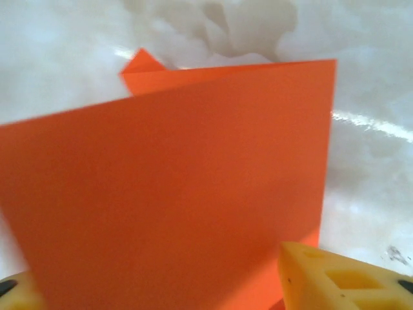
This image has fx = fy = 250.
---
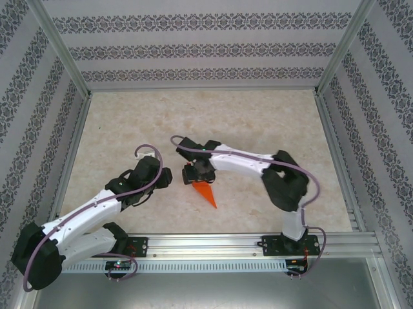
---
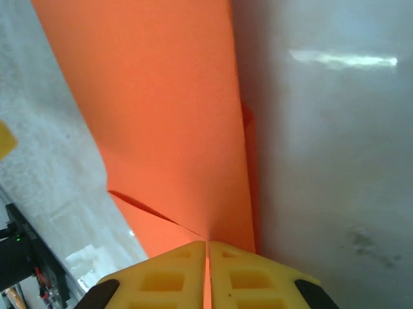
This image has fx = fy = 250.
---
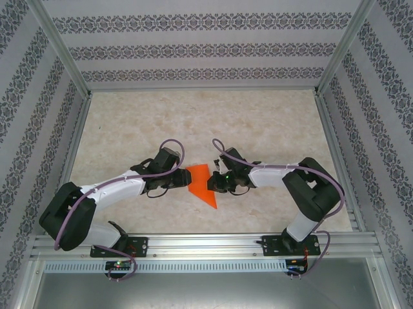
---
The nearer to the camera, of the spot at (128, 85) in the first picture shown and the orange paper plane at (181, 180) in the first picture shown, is the orange paper plane at (181, 180) in the first picture shown.
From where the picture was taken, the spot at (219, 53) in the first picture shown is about 112 millimetres away.
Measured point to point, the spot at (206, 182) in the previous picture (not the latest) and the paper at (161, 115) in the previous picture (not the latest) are 30 millimetres apart.
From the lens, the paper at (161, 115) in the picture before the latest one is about 93 millimetres away.
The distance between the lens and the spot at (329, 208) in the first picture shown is 126 millimetres.
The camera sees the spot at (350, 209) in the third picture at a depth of 64 millimetres.
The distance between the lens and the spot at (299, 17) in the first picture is 103 millimetres.
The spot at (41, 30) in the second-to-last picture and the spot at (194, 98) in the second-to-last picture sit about 135 millimetres from each other.
